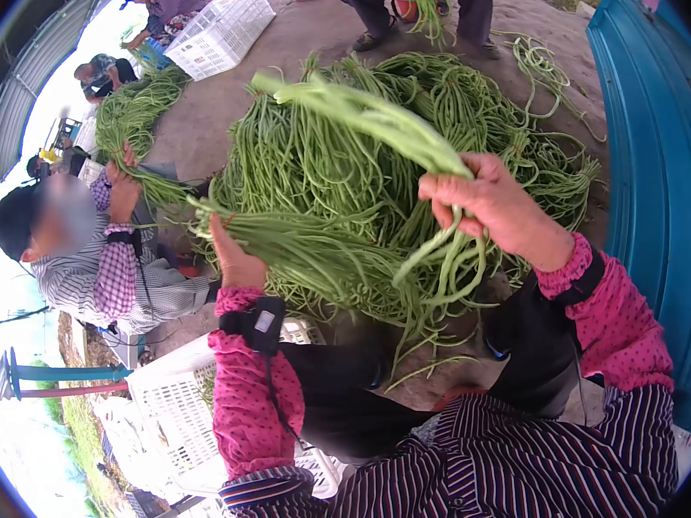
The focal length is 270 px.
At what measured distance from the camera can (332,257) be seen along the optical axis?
1.293ft

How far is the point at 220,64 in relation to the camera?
3.372 feet

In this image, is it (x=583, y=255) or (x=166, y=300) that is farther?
(x=166, y=300)

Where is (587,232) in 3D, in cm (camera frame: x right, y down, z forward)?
(72.2, -7.3, 54.2)

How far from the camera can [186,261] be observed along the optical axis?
93.7 cm

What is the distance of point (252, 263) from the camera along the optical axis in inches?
13.71

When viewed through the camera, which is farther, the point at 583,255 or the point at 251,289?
the point at 251,289

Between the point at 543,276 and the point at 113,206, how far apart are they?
77.3 cm

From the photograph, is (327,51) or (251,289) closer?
(251,289)

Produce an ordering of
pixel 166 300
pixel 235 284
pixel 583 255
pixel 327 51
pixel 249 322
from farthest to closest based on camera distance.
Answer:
1. pixel 327 51
2. pixel 166 300
3. pixel 235 284
4. pixel 249 322
5. pixel 583 255

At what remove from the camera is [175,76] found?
1.212 m

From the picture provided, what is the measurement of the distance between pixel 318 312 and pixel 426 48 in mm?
1104

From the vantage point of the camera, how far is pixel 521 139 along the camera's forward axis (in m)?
0.539

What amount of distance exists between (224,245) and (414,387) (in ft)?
1.955

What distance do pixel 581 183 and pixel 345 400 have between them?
0.832 metres

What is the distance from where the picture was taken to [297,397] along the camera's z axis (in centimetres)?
29.5

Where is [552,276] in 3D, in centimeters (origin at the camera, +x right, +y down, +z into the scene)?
(19.3, 1.7, 19.2)

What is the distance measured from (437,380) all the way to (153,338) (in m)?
1.198

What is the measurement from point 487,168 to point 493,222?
0.154 feet

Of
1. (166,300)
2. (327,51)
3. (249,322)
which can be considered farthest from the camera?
(327,51)

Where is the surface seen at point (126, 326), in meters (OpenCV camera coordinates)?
(-0.697, 0.220, 0.613)

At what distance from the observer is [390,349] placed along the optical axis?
66.9cm

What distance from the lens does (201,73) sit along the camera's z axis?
109.7 cm
